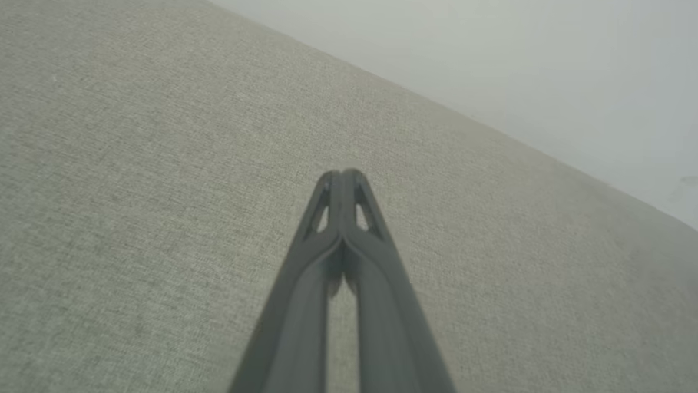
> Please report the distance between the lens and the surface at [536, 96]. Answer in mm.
Approx. 664 mm.
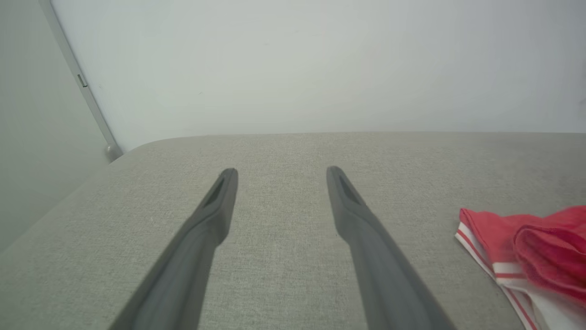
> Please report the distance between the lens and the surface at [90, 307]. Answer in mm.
Approx. 185 mm.
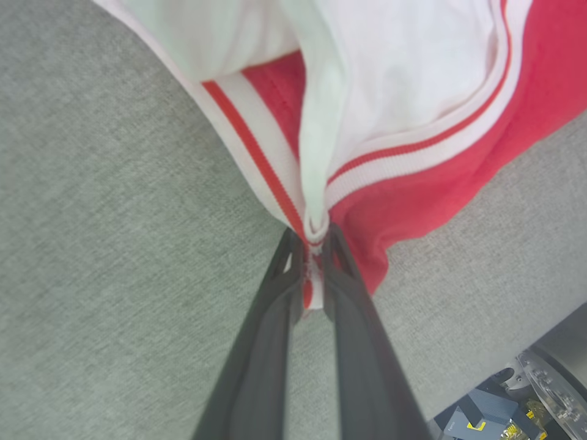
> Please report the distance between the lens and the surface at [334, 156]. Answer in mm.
Approx. 94 mm.
